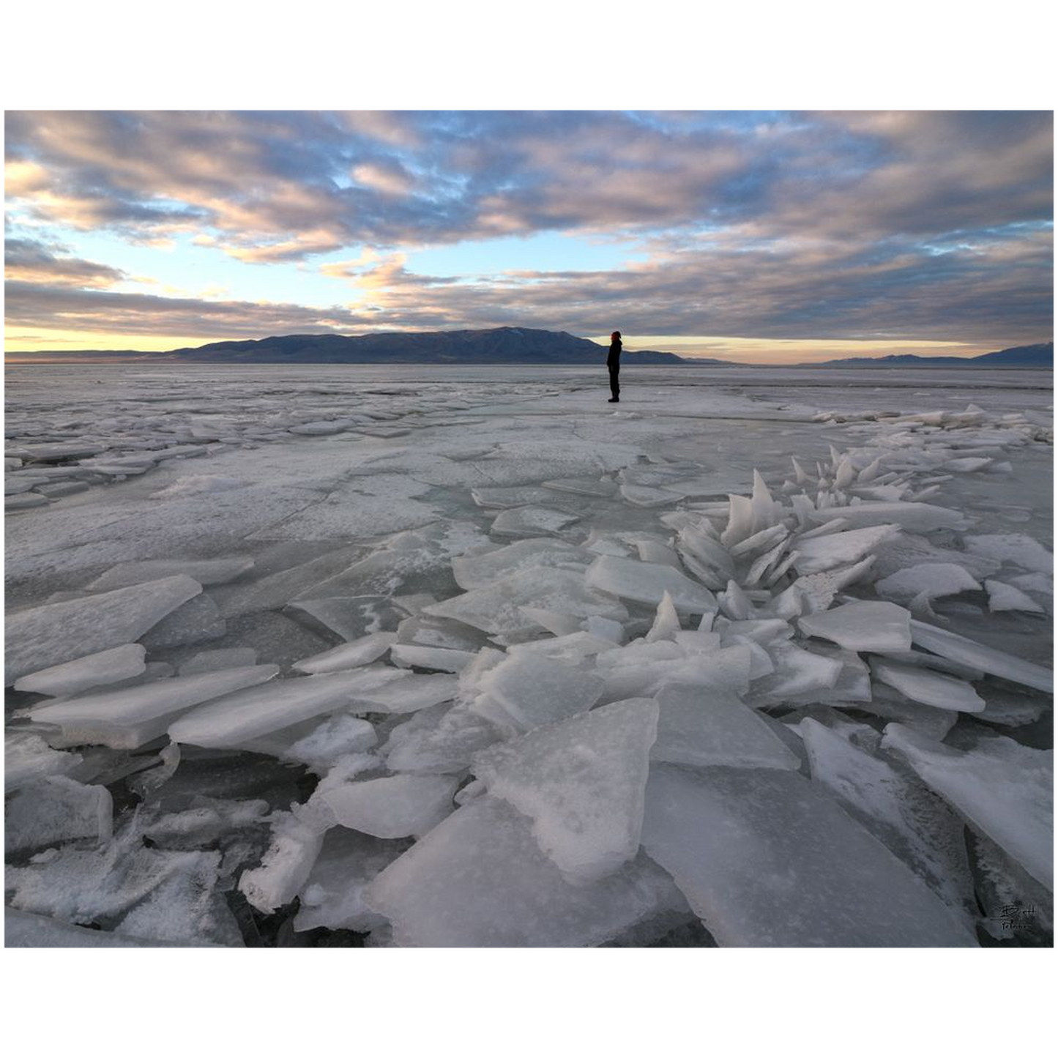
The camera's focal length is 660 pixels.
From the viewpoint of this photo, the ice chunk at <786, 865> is 144.2 centimetres away.
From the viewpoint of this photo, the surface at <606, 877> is 142.2 centimetres away.
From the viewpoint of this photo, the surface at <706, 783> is 162.8 centimetres away.
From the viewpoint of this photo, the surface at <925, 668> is 214.1 centimetres away.
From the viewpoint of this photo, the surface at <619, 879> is 142.4 centimetres away.
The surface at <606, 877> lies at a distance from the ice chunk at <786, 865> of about 39.5 centimetres.
